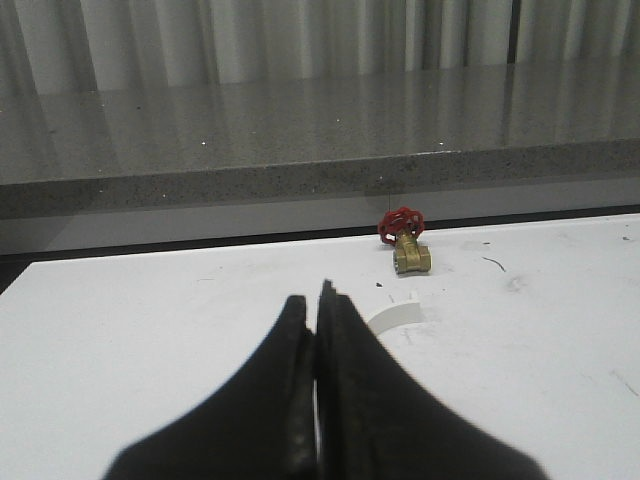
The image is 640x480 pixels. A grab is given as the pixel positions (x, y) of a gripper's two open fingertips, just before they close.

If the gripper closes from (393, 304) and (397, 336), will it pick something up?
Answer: Yes

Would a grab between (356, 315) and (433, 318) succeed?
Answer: No

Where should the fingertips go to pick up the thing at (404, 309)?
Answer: [[375, 301], [418, 335]]

